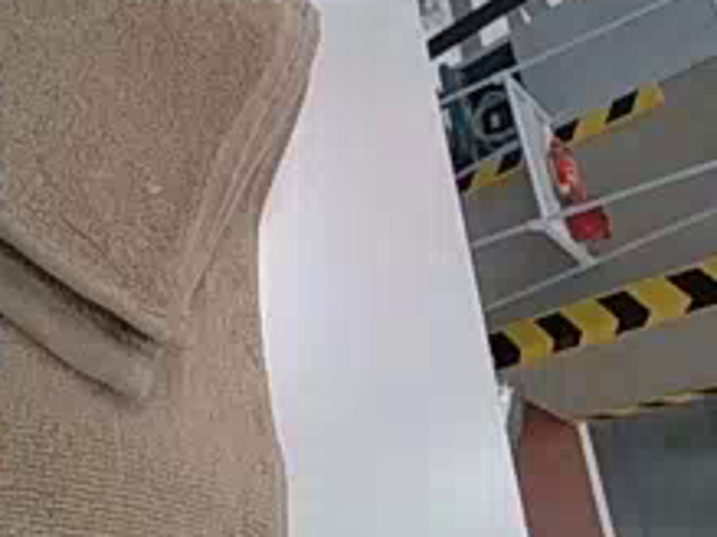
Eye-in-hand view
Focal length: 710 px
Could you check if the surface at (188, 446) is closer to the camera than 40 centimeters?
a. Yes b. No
a.

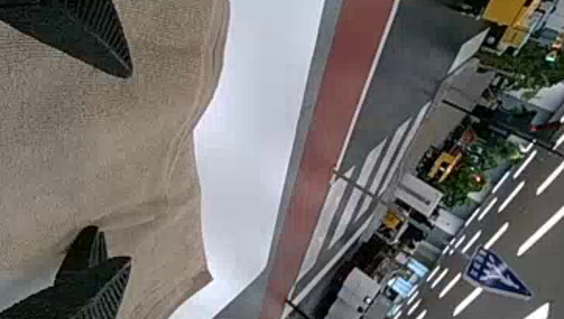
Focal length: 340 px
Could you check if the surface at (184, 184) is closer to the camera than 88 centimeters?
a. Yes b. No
a.

